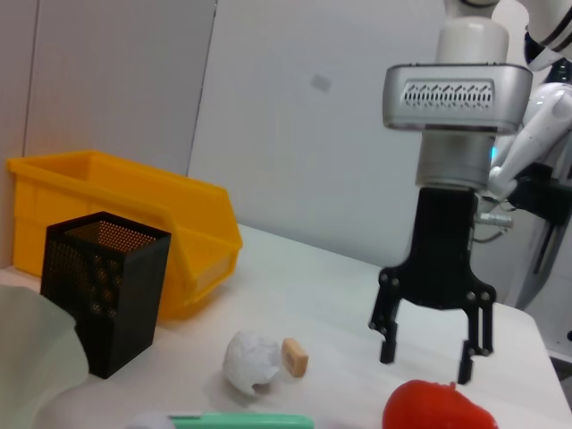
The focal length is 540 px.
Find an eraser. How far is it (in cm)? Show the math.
Pixel: (295, 357)
Opposite edges: (295, 340), (295, 377)
Size in pixels = 377 − 340 = 37 px
True size ≈ 3.3 cm
Distance from the camera = focal length × true size / size in pixels = 540 × 3.3 / 37 = 48.2 cm
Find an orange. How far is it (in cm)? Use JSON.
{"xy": [437, 409], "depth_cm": 39.4}
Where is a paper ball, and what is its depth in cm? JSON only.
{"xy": [250, 361], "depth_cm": 44.7}
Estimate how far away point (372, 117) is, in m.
0.883
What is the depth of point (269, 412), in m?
0.443
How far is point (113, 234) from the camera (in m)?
0.487
